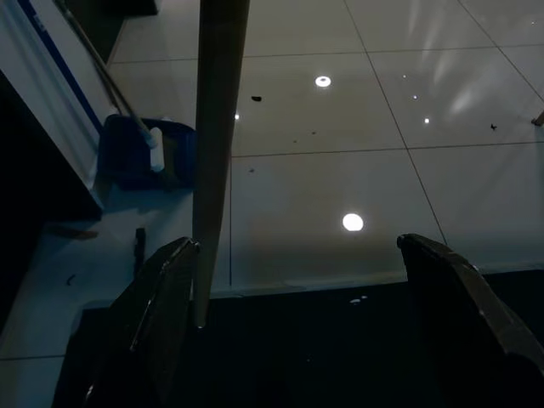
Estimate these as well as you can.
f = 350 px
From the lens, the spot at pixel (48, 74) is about 77.5 cm away.
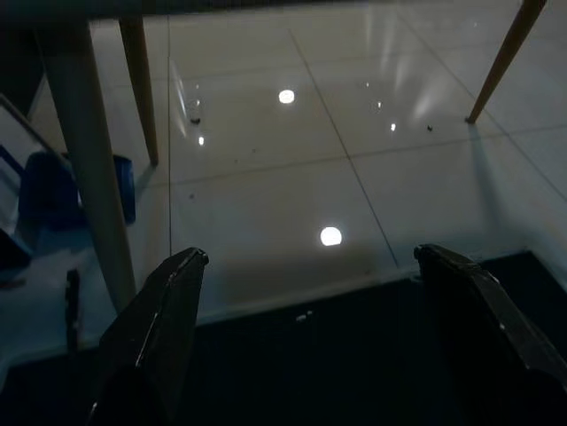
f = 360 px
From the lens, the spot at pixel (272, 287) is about 90.9 cm away.
